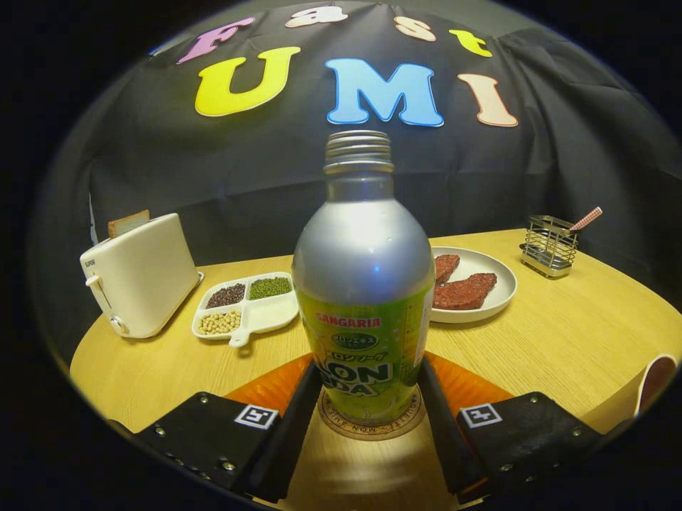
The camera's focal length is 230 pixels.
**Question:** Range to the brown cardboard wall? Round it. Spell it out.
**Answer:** no brown cardboard wall in this image

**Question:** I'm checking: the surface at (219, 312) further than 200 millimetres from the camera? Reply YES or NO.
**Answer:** YES

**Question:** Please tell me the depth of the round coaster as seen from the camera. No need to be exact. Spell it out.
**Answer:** one hundred sixteen millimetres

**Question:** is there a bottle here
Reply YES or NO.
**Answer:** YES

